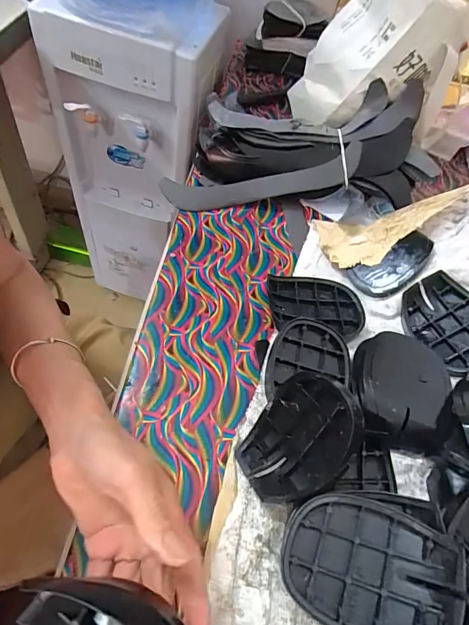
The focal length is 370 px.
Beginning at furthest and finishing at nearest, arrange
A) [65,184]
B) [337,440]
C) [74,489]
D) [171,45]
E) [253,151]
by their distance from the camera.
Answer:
[65,184]
[171,45]
[253,151]
[337,440]
[74,489]

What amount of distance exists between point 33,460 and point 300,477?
0.29 m

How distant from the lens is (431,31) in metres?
0.52

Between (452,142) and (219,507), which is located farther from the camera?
(452,142)

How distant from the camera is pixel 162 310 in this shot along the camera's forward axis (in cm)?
43.7

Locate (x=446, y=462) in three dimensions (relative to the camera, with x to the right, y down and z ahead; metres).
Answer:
(0.202, 0.143, 0.352)

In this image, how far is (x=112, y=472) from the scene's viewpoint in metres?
0.23

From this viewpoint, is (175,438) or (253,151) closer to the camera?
(175,438)

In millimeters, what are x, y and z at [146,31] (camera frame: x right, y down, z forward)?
(-141, -449, 591)

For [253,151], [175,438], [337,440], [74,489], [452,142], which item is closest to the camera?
[74,489]

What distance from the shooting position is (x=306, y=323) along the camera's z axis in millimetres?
422

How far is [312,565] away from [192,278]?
0.32 meters

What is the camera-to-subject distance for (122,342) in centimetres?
51.0

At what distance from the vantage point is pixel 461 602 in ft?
0.82

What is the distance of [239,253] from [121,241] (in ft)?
1.96

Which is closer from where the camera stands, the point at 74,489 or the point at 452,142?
the point at 74,489

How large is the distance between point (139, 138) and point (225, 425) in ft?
1.95

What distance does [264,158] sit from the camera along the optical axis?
54.5 cm

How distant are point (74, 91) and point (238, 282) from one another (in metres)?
0.56

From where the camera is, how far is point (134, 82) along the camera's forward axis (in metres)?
0.65

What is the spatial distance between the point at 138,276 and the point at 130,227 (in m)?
0.20

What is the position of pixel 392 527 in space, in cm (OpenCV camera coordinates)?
(12.6, 17.1, 29.4)

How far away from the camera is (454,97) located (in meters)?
0.70
